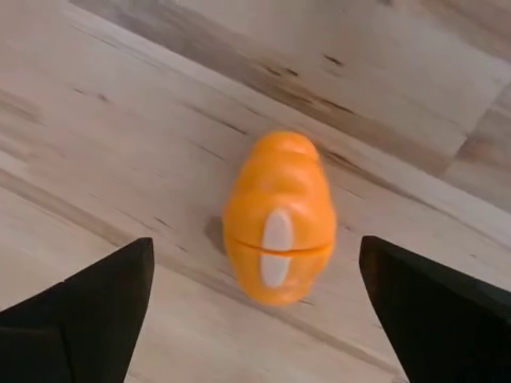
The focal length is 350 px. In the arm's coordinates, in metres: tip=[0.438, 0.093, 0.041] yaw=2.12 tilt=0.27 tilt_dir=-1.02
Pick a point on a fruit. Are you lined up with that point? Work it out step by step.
Fruit: pixel (280, 217)
Where the gripper would land: (267, 234)
Error right in the image ≈ 0.004 m
Error up in the image ≈ 0.006 m
Image right, in the arm's axes = (cos(yaw), sin(yaw)) = (cos(2.12), sin(2.12)) = (-0.522, 0.853)
Image up, in the arm's axes = (-sin(yaw), cos(yaw)) = (-0.853, -0.522)
Move = error right × image right + error up × image up = 0.004 × (-0.522, 0.853) + 0.006 × (-0.853, -0.522) = (-0.007, 0.000) m
Goal = tip + move = (0.438, 0.093) + (-0.007, 0.000) = (0.431, 0.093) m
Distance to move = √((-0.007)² + 0.000²) = 0.007 m
Lined up (within 0.02 m)? 0.007 < 0.02, so yes
